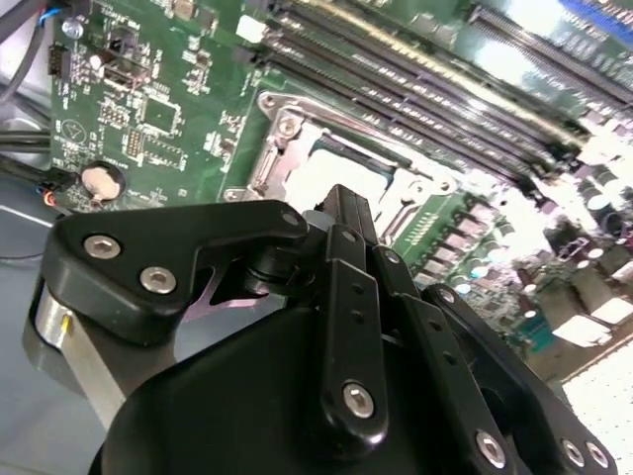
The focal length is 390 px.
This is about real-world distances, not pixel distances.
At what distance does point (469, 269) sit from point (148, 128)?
0.187 m

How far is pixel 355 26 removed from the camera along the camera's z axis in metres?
0.155

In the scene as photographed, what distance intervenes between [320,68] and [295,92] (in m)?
0.016

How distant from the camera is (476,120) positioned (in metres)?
0.174

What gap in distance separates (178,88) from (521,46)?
0.146 metres

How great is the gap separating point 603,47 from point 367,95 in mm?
94

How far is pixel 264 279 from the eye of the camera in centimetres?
11.2

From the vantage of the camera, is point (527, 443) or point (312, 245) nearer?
point (527, 443)

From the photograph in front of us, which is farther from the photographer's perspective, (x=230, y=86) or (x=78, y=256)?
(x=230, y=86)

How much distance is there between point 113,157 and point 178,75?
0.203ft

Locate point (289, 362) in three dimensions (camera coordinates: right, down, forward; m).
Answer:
(-0.005, 0.024, 0.073)

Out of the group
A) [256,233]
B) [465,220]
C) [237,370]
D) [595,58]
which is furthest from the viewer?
[465,220]

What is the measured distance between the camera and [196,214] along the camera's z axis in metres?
0.095

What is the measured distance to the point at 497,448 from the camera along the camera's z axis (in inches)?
2.61

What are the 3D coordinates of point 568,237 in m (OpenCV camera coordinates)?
(0.130, 0.002, 0.200)

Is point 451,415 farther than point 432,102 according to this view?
No

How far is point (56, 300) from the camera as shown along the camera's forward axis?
0.072 metres

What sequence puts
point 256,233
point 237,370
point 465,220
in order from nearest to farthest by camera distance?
point 237,370 < point 256,233 < point 465,220

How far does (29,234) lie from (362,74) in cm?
20.1

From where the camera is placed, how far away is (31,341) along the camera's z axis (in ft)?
0.265

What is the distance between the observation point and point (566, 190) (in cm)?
17.3

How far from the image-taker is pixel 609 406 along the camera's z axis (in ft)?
0.643

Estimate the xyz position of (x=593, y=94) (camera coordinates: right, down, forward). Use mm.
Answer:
(113, -57, 157)
